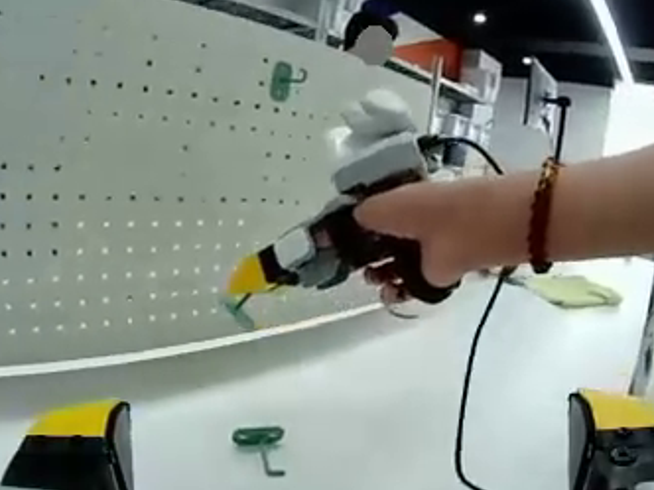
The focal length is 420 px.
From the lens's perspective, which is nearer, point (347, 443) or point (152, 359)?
point (347, 443)

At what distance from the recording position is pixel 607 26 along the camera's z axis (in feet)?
9.164

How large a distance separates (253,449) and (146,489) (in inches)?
3.93

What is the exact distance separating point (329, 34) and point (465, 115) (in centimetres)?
233.5

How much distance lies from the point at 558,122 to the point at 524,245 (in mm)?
2199

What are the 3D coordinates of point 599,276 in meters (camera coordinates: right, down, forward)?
(0.842, 0.116, 1.094)

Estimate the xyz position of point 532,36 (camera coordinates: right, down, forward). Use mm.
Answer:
(2539, -2535, 4214)

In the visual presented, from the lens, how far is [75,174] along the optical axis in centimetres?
32.0

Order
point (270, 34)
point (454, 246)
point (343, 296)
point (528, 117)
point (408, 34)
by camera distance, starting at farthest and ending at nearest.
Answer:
1. point (408, 34)
2. point (528, 117)
3. point (343, 296)
4. point (270, 34)
5. point (454, 246)

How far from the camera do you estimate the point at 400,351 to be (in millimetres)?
539

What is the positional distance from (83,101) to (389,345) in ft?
1.530

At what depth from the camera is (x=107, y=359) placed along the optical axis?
1.273ft

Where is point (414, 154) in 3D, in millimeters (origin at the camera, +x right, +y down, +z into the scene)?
(62, -64, 287)

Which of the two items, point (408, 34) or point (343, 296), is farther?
point (408, 34)

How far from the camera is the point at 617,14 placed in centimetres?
302.6

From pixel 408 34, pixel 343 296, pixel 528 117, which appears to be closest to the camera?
pixel 343 296

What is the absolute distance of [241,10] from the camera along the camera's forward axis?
2397 millimetres

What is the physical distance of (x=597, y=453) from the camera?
0.068 meters

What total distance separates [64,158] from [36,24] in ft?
0.401

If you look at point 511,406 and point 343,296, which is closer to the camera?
point 511,406

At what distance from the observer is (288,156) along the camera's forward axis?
18.79 inches

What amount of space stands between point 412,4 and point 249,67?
4422 millimetres

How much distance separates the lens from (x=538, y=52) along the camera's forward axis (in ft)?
14.498
